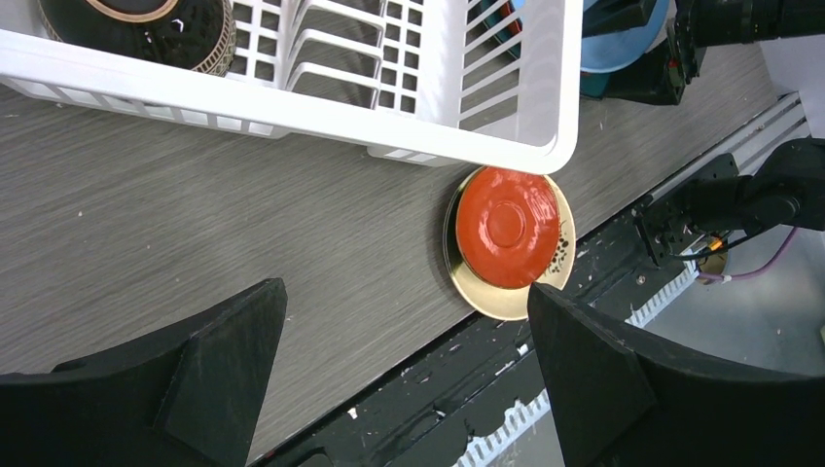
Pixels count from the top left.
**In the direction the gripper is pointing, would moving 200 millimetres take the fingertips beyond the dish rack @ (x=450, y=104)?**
No.

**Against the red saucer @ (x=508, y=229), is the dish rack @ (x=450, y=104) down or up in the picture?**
Up.

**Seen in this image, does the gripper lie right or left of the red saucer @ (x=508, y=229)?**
Left.

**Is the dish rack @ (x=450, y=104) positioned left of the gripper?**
No.

